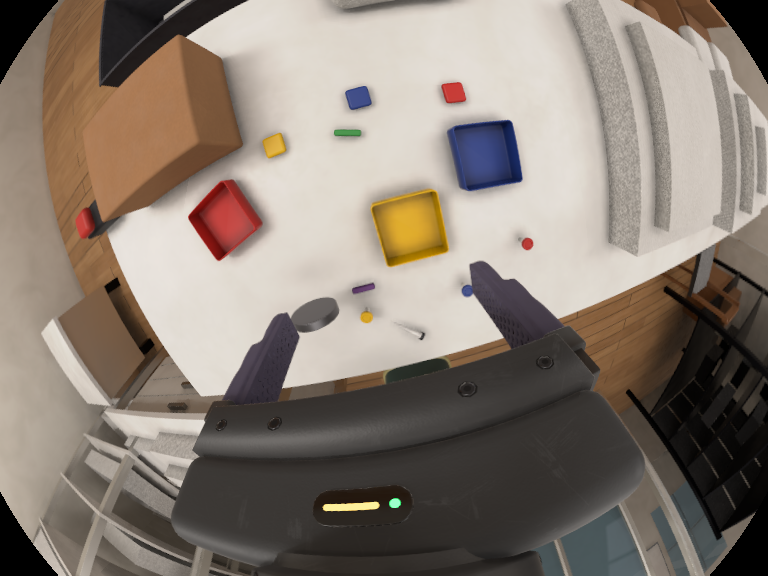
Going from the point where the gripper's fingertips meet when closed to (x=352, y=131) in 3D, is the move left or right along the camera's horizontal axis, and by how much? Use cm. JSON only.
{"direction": "left", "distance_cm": 6.1}

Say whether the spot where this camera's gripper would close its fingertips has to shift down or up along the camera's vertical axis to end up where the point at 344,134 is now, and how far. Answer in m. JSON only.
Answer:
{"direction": "up", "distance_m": 0.321}

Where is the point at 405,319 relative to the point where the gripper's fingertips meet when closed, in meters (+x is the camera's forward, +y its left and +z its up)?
(0.526, -0.059, -0.073)

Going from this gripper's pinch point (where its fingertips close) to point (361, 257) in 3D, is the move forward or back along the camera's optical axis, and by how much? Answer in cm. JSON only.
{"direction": "forward", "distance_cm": 44.7}

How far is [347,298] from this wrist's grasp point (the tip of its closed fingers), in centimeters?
50.0

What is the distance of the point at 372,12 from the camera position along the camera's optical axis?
344 mm

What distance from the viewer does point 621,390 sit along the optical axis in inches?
92.64

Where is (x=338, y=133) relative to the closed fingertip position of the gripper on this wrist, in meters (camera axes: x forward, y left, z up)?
(0.311, 0.090, 0.323)

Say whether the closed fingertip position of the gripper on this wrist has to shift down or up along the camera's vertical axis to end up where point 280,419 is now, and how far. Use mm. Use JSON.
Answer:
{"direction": "down", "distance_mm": 27}

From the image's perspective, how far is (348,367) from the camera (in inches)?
29.32

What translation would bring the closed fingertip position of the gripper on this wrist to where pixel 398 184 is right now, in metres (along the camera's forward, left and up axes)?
(0.378, -0.034, 0.230)

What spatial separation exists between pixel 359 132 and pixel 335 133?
0.049m

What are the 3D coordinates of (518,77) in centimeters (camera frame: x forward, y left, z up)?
(41.3, -31.3, 49.0)

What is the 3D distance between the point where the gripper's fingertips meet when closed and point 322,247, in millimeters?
465

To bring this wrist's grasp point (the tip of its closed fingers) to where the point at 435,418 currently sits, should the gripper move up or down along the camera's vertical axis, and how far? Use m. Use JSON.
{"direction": "down", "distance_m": 0.019}

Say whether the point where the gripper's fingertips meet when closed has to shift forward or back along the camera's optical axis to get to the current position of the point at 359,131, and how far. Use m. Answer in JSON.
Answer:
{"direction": "forward", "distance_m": 0.312}

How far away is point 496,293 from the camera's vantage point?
0.110 m

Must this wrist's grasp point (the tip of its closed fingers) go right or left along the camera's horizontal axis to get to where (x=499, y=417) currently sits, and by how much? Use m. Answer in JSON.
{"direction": "right", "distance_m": 0.027}
